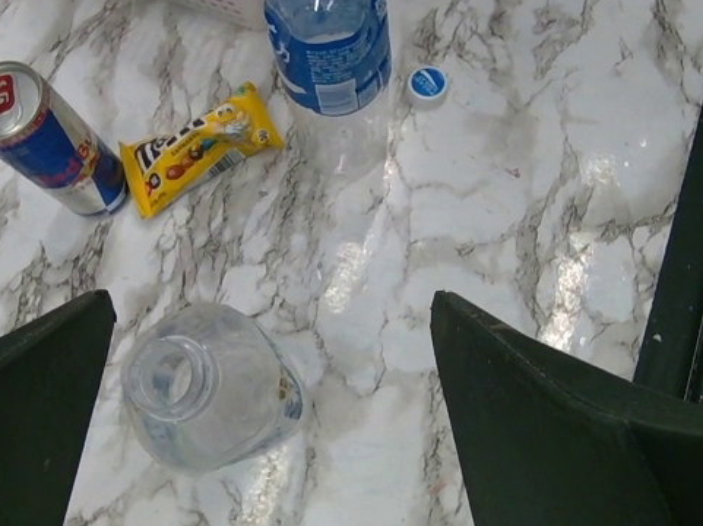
Reading the objects left to right like words in a sentence, does the yellow snack packet at (164, 167) come after or before the white bottle cap at (427, 84)? Before.
If the photo were rotated 90 degrees counterclockwise, would the yellow snack packet at (164, 167) appear above or below the white bottle cap at (427, 84)? Below.
Suppose the photo is turned upside down. Does the white bottle cap at (427, 84) end up nearer the top than the yellow snack packet at (164, 167)? No.
